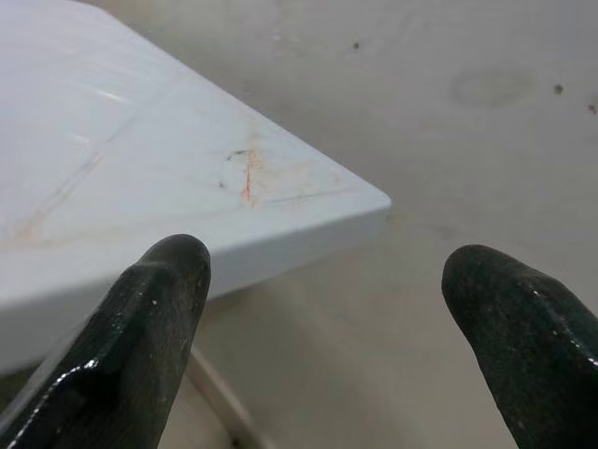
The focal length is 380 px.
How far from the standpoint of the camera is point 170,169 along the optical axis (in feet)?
0.955

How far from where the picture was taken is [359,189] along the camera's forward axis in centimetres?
38.2

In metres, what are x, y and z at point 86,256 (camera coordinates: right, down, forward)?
(-0.107, 0.017, 0.188)

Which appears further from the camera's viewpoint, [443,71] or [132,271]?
[443,71]

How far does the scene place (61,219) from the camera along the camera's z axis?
20.6cm

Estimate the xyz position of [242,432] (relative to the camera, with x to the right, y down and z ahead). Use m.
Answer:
(-0.135, 0.471, 0.856)

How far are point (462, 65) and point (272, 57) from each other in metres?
0.292

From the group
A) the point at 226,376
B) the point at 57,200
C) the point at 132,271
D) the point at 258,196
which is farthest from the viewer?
the point at 226,376

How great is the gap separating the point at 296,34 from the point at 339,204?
335 millimetres

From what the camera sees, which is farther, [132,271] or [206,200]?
[206,200]

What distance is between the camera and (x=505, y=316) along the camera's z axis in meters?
0.075

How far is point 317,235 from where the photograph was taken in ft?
0.965

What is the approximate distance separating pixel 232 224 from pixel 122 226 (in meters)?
0.068

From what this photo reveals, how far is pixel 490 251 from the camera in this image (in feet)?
0.302

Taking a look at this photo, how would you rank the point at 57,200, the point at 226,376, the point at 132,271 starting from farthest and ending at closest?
the point at 226,376
the point at 57,200
the point at 132,271

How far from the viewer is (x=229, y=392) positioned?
868 mm

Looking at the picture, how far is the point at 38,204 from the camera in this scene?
21.1 cm

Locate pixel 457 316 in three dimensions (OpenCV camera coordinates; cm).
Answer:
(3.9, 2.3, 9.6)

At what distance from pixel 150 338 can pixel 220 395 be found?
2.995ft

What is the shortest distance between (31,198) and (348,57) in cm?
41.0

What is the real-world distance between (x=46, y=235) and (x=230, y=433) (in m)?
0.828

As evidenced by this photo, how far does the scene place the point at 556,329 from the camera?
6.4cm

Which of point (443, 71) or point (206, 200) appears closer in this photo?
point (206, 200)
